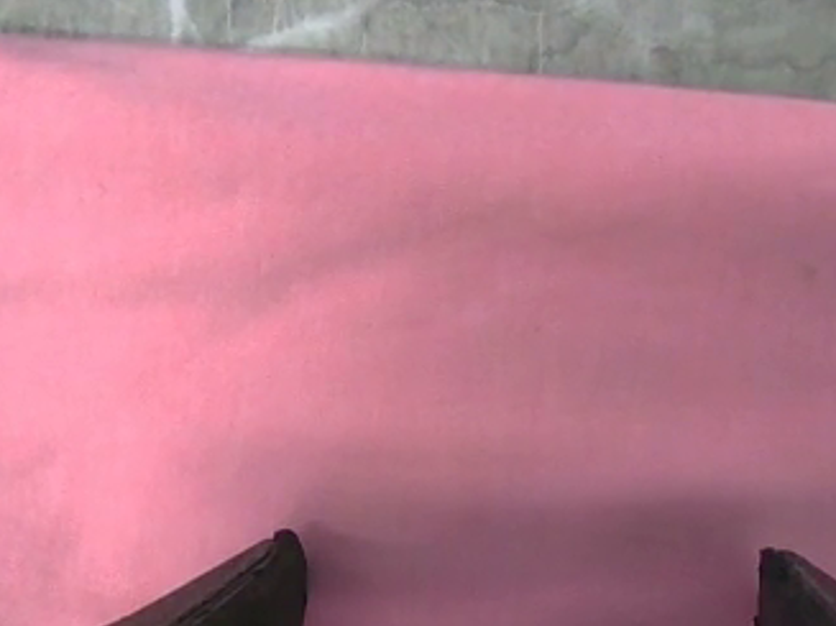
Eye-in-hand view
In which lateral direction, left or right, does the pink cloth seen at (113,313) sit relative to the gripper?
left

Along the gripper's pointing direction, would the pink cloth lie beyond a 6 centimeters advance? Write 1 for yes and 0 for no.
0

